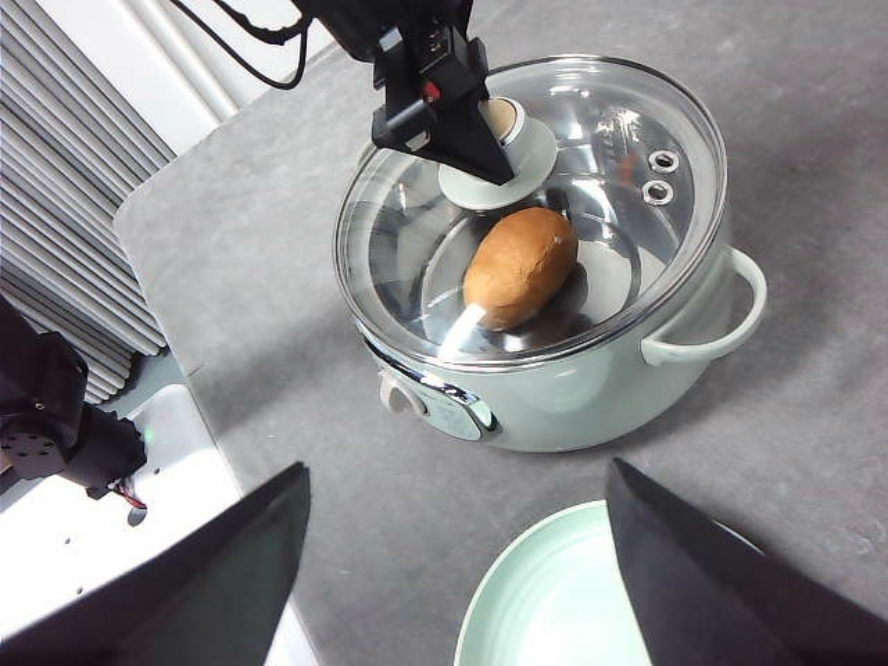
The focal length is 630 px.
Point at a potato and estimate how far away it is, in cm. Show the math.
Pixel: (522, 268)
Endpoints: (481, 307), (563, 217)
Apparent span = √((563 − 481)² + (307 − 217)²) = 122 px
Physical span ≈ 8.2 cm
Depth = focal length × physical span / apparent span = 630 × 8.2 / 122 = 42.3 cm
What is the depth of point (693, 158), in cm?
36.3
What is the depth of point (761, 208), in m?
0.483
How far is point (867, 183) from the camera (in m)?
0.464
